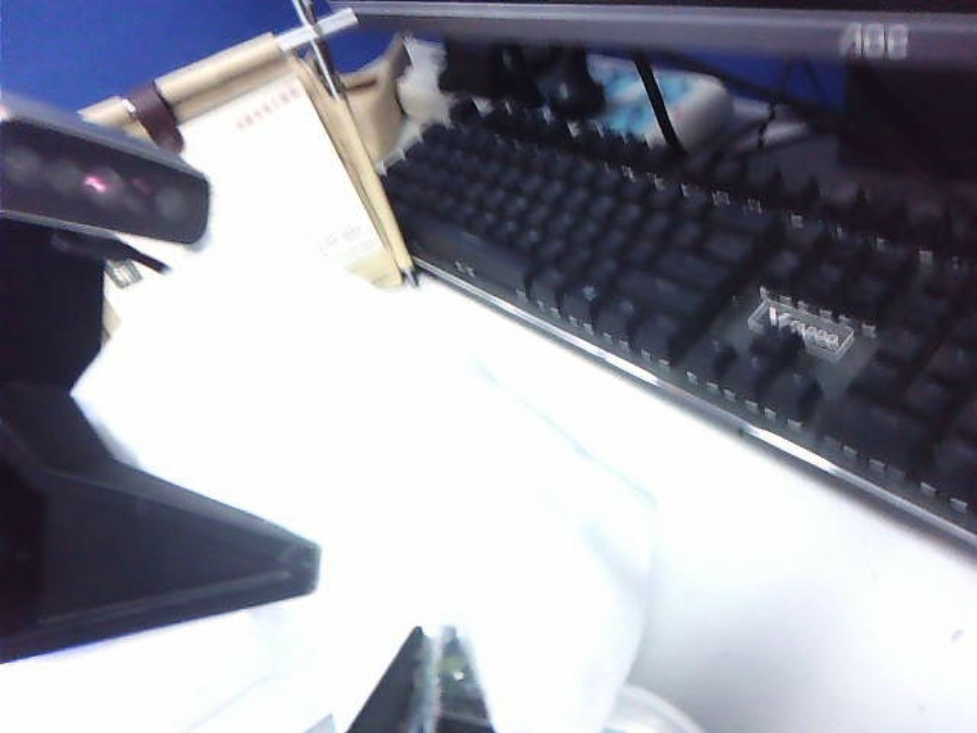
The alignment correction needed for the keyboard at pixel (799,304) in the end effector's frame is 14 cm to the right and 6 cm down.
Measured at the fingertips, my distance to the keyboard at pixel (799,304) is 27 cm.
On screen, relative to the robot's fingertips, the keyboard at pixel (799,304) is higher.
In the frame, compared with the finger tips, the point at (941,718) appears lower.
